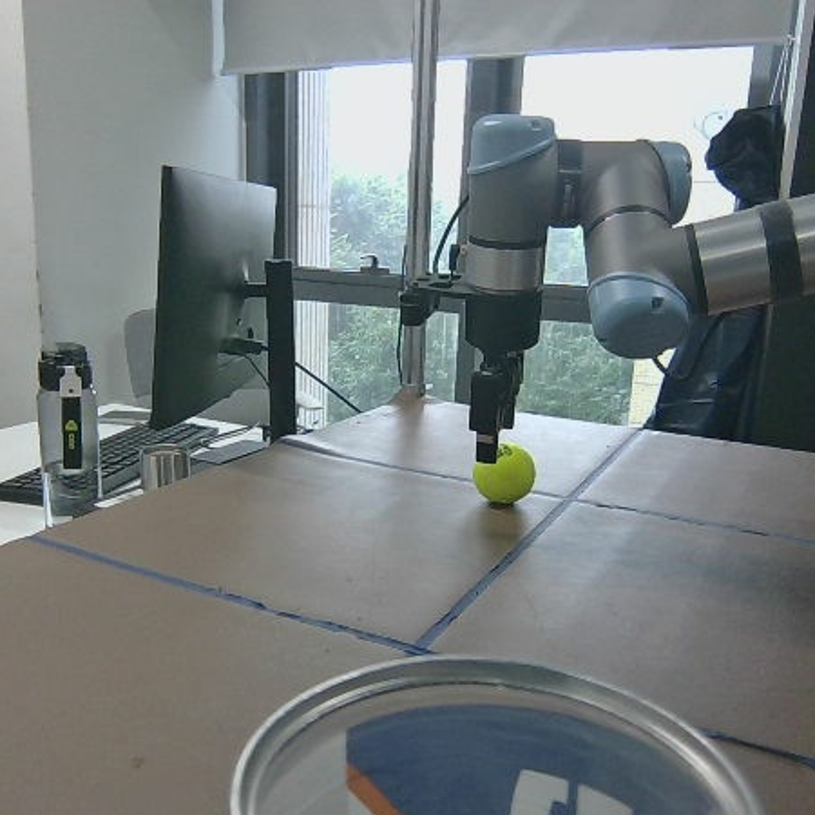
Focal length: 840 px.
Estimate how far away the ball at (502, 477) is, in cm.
89.6
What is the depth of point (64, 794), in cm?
43.7
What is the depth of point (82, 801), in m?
0.432
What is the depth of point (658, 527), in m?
0.865
